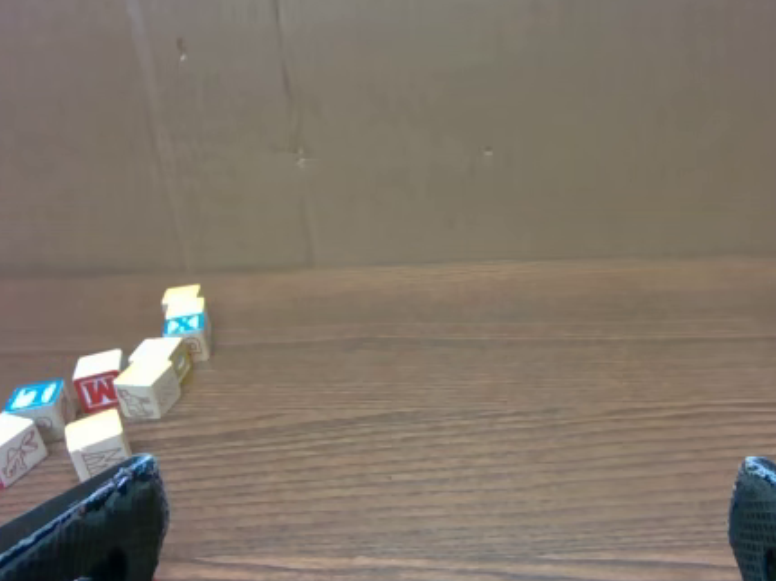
gripper advance needed to reach the picture-faced block at (38, 401): 24.4 centimetres
lateral correction for the picture-faced block at (38, 401): 27.3 centimetres to the left
